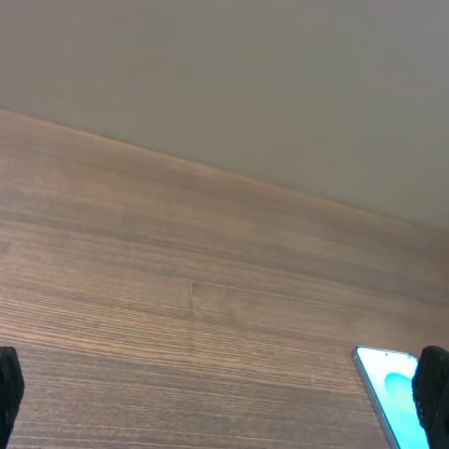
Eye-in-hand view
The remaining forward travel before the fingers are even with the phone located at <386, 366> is 203 millimetres.
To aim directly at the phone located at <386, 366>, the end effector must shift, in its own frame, down.
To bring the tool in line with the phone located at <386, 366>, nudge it right.
